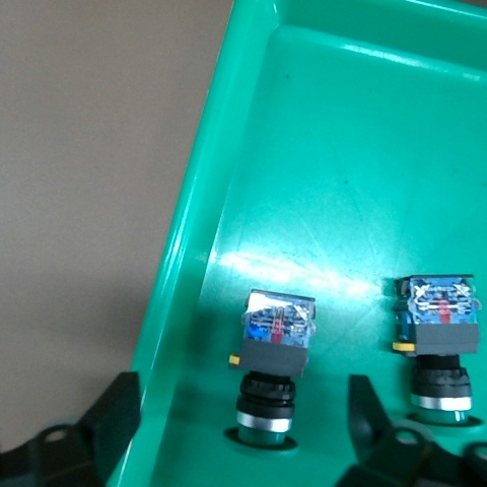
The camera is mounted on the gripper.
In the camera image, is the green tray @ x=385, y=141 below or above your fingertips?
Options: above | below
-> above
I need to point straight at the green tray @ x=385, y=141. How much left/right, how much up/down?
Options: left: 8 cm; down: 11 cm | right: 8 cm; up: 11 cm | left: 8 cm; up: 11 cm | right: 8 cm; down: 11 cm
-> right: 8 cm; up: 11 cm
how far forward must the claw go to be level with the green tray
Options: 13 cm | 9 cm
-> 9 cm
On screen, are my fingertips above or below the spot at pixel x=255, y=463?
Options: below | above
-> above
